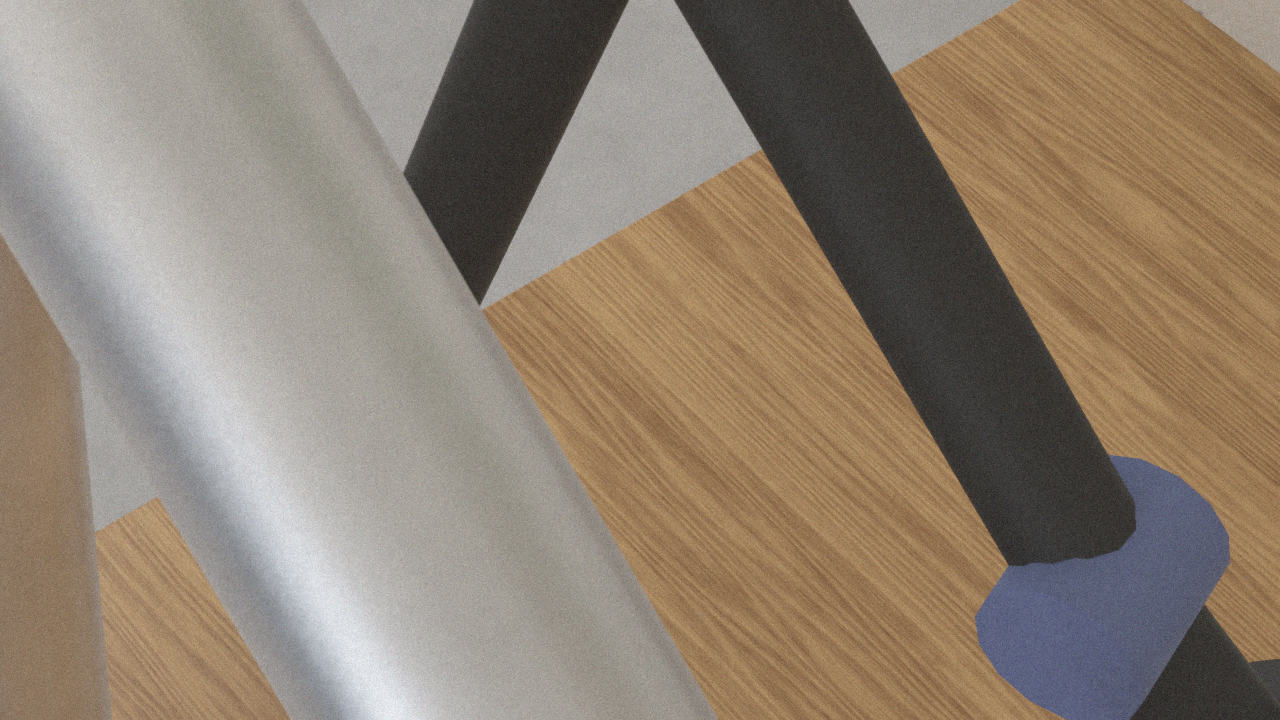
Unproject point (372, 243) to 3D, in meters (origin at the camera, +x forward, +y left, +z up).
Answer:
(0.446, 0.042, 0.018)

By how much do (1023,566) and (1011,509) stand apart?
0.065 feet

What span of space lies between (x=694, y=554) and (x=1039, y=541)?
43.9 centimetres

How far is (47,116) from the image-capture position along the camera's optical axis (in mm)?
434

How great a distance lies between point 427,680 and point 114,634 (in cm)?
76.7

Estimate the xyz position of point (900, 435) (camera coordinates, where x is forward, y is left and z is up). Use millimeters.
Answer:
(1260, -116, -34)

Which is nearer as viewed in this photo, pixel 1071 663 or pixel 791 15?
pixel 791 15

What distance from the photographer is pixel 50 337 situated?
624 mm

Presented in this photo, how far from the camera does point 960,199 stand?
0.77 m

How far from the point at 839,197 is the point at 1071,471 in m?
0.10

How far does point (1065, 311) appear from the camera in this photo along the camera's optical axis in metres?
1.31

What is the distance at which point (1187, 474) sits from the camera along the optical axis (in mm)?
1249

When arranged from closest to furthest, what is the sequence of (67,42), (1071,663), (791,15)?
(67,42) → (791,15) → (1071,663)

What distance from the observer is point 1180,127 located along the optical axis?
4.558 feet

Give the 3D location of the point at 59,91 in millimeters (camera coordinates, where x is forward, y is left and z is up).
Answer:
(432, 89, 41)

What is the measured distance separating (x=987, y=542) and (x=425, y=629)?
0.80 metres

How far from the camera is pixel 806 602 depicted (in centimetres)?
120.0

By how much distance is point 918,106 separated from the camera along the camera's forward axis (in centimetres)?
139.6

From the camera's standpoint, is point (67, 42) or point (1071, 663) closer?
point (67, 42)

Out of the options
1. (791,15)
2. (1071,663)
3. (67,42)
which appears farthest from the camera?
(1071,663)

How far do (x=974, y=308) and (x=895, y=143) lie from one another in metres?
0.05

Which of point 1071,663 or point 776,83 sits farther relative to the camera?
point 1071,663

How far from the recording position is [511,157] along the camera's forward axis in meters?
0.85
